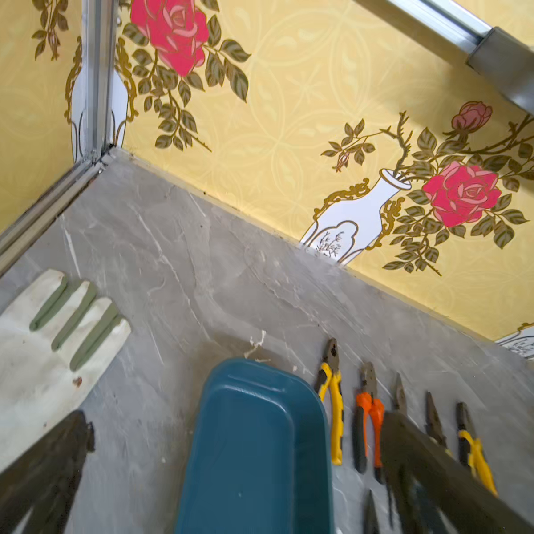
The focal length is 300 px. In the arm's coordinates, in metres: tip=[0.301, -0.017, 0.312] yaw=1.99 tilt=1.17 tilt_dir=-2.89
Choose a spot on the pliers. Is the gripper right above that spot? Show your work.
Pliers: pixel (330, 373)
Going straight down, the gripper lands at: (124, 485)
Error right in the picture: about 0.283 m
Error up in the picture: about 0.140 m
Picture right, in the arm's axes = (cos(yaw), sin(yaw)) = (cos(1.99), sin(1.99)) = (-0.407, 0.913)
Picture up, in the arm's axes = (-sin(yaw), cos(yaw)) = (-0.913, -0.407)
Move = error right * picture right + error up * picture up = 0.283 * (-0.407, 0.913) + 0.140 * (-0.913, -0.407) = (-0.243, 0.201) m
Target = tip + move = (0.301, -0.017) + (-0.243, 0.201) = (0.058, 0.184) m
Distance to move = sqrt((-0.243)^2 + 0.201^2) = 0.315 m
Lined up (within 0.02 m)? 0.315 >= 0.02, so no
